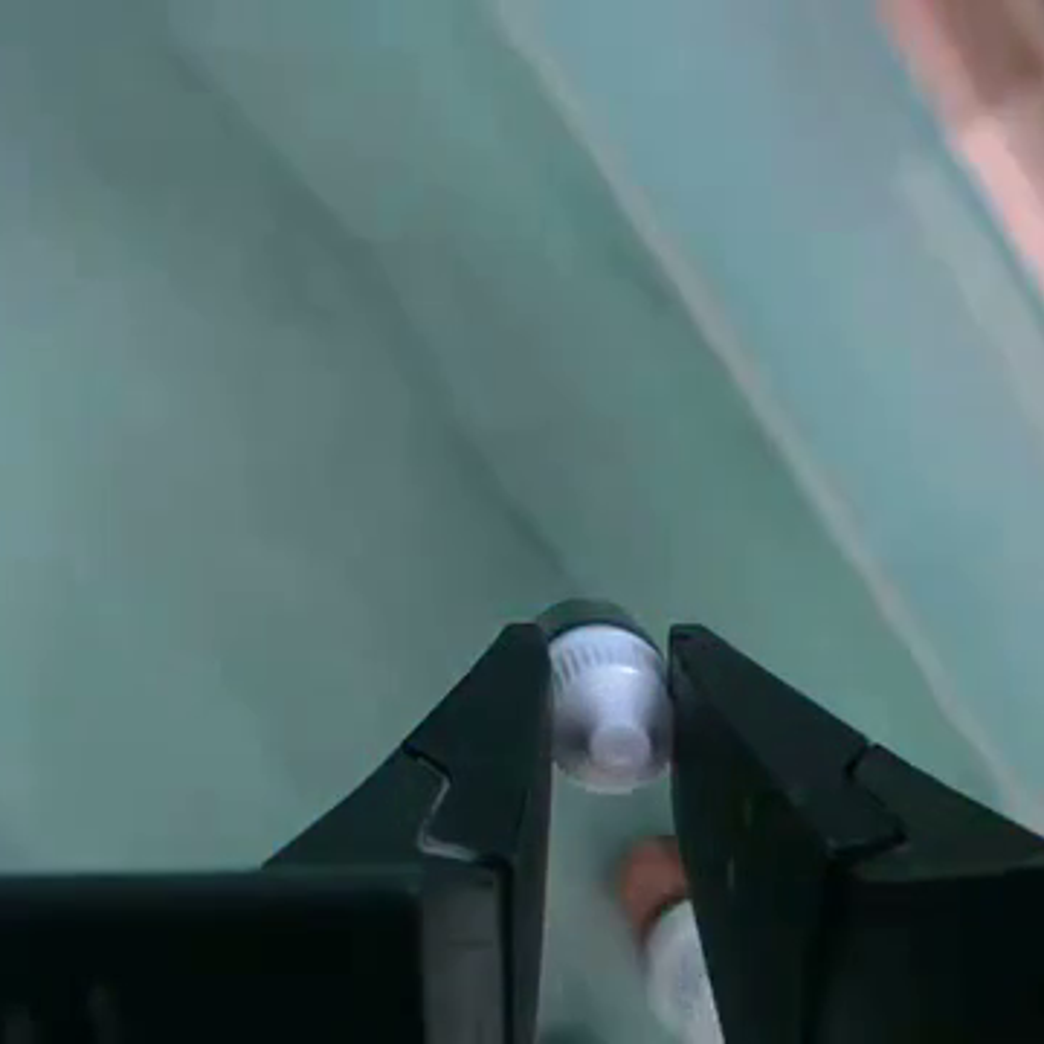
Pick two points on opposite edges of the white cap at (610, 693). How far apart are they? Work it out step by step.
True size ≈ 1.8 cm
Edge pixels: (606, 623), (616, 794)
Apparent size = √((616 − 606)² + (794 − 623)²) = 171 px
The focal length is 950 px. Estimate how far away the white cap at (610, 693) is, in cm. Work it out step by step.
Distance = focal length × true size ÷ apparent size = 950 × 1.8 ÷ 171 = 10.0 cm
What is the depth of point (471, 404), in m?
0.152
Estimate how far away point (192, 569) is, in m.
0.148
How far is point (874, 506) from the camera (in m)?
0.161
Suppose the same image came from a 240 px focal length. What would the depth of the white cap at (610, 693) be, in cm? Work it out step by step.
Distance = focal length × true size ÷ apparent size = 240 × 1.8 ÷ 171 = 2.5 cm
